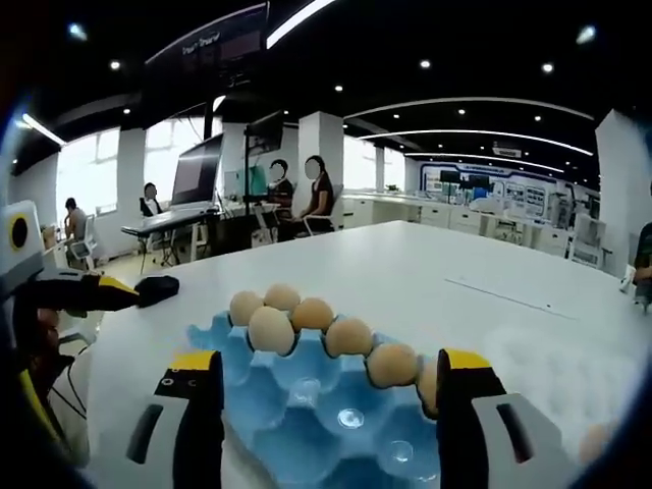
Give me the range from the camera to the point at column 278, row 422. Around 10.1 centimeters
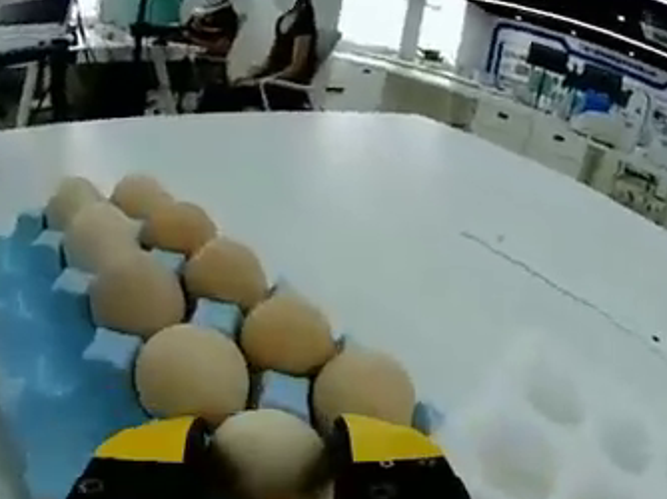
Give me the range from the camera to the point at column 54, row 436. Around 11.3 centimeters
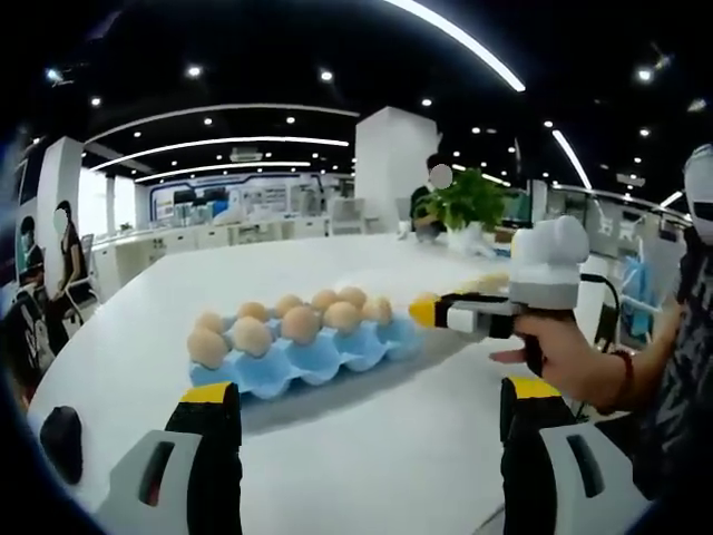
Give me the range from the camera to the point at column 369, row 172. Around 378.9 centimeters
